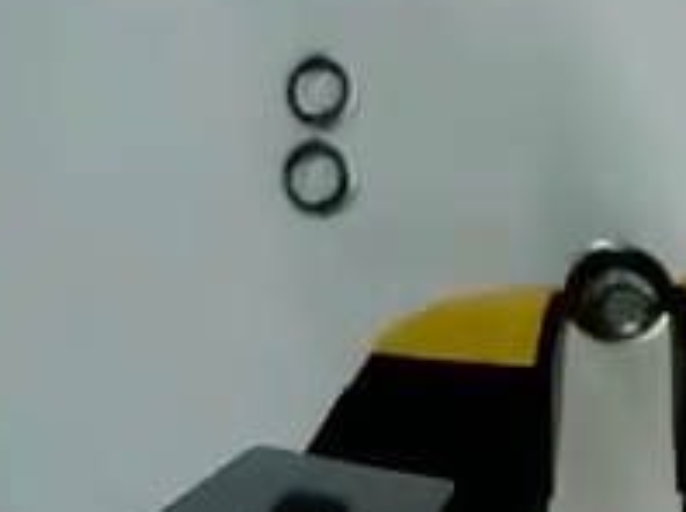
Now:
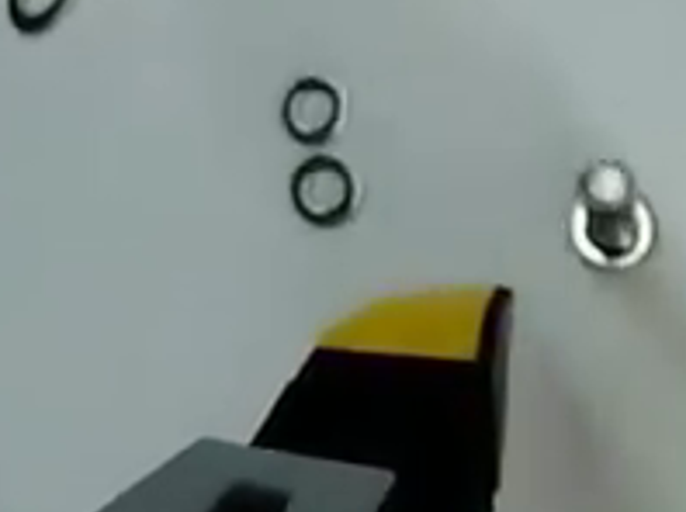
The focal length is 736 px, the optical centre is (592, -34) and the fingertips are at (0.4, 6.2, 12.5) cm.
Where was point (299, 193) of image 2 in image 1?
[291, 177]
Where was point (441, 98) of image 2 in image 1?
[458, 106]
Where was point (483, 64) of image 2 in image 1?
[508, 77]
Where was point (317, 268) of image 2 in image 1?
[300, 258]
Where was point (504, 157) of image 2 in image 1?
[510, 175]
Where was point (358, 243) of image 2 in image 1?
[346, 239]
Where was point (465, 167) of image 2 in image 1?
[470, 183]
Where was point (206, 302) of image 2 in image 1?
[180, 269]
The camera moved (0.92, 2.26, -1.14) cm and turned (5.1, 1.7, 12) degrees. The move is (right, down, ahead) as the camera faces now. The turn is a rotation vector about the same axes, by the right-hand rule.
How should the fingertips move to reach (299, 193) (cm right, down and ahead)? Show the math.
Same point in image 1: (291, 177)
Lens distortion: large, but it has little effect on this depth
Without the rotation = (291, 177) rotated by (-5.1, -1.7, -12) degrees = (315, 317)
Shift in y = 317 - 193 = 124 px
Pixels from centre = 317 - (-34) = 351 px
Depth = (focal length * move down - pixels from centre * move ahead) / shift = (736 * 2.26 - 351 * (-1.14)) / 124 = (1663.36 - (-400.14)) / 124 = 2063.5 / 124 = 16.6 cm
Right of the camera ~ -7.3 cm
Down from the camera ~ 5.6 cm
From the fingertips = (right, down, depth) - fingertips = (-7.3, 5.6, 16.6) - (0.4, 6.2, 12.5) = (-7.7, -0.6, 4.1) cm
If I closed now, would that point be between the fingertips? no
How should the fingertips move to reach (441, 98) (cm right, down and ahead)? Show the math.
Same point in image 1: (458, 106)
Lens distortion: small
Without the rotation = (458, 106) rotated by (-5.1, -1.7, -12) degrees = (472, 204)
Shift in y = 204 - 98 = 106 px
Pixels from centre = 204 - (-34) = 238 px
Depth = (focal length * move down - pixels from centre * move ahead) / shift = (736 * 2.26 - 238 * (-1.14)) / 106 = (1663.36 - (-271.32)) / 106 = 1934.68 / 106 = 18.3 cm
Right of the camera ~ -3.8 cm
Down from the camera ~ 3.4 cm
From the fingertips = (right, down, depth) - fingertips = (-3.8, 3.4, 18.3) - (0.4, 6.2, 12.5) = (-4.2, -2.8, 5.8) cm
If I closed now, would that point be between the fingertips? no
